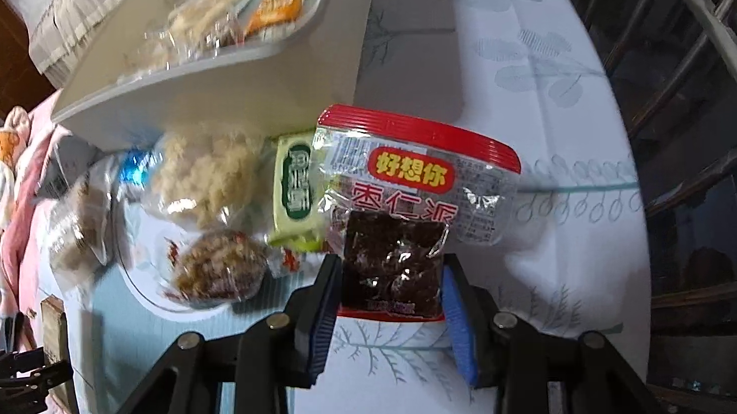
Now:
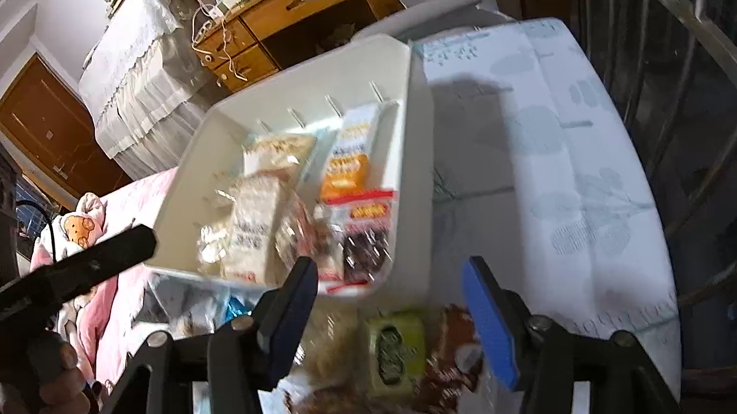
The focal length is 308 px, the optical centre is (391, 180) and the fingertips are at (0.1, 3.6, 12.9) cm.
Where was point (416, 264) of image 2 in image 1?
[343, 60]
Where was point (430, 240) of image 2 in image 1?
[359, 60]
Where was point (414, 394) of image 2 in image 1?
[325, 229]
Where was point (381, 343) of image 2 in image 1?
[289, 163]
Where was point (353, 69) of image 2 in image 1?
out of view
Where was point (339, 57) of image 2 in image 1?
out of view
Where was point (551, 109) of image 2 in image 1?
out of view
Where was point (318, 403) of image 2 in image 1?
[205, 248]
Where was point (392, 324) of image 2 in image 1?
[304, 142]
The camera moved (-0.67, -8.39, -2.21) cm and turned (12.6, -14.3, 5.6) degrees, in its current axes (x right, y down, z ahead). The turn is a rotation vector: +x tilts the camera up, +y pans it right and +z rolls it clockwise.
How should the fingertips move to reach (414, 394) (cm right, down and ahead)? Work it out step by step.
In image 1: (325, 229)
Lens distortion: too large to triangulate
Depth ≈ 16.9 cm
Right of the camera ≈ 1.6 cm
Down from the camera ≈ 14.3 cm
From the fingertips = (right, down, depth) - fingertips = (1.6, 14.3, 16.9) - (0.1, 3.6, 12.9) = (1.5, 10.7, 4.0) cm
Would closing now pinch that exact spot? no
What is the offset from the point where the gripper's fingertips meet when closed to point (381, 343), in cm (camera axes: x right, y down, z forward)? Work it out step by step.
In image 1: (289, 163)
Lens distortion: too large to triangulate
Depth ≈ 19.8 cm
Right of the camera ≈ -0.7 cm
Down from the camera ≈ 11.6 cm
From the fingertips = (right, down, depth) - fingertips = (-0.7, 11.6, 19.8) - (0.1, 3.6, 12.9) = (-0.8, 8.0, 6.9) cm
Would closing now pinch that exact spot? no
